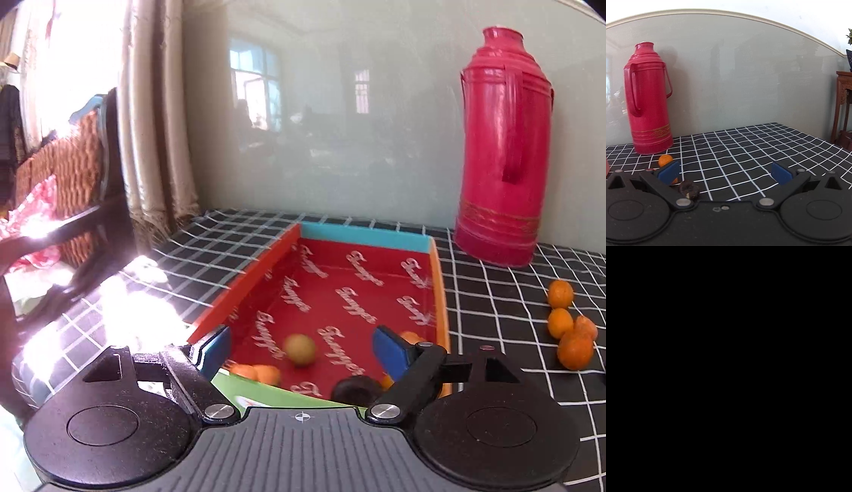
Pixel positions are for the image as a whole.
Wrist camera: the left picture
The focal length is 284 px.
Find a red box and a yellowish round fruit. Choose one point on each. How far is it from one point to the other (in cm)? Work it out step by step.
Red box: at (242, 288), depth ~ 24.2 cm
Yellowish round fruit: at (300, 349), depth ~ 21.3 cm
Difference in the image plane ~ 6.8 cm
Depth difference = 24.2 - 21.3 = 2.9 cm
Straight-line distance = sqrt(difference in the image plane**2 + depth difference**2) = sqrt(6.8**2 + 2.9**2) = 7.4 cm
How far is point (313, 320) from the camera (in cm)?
27.3
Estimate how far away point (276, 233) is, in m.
0.483
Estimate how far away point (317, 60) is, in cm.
44.7
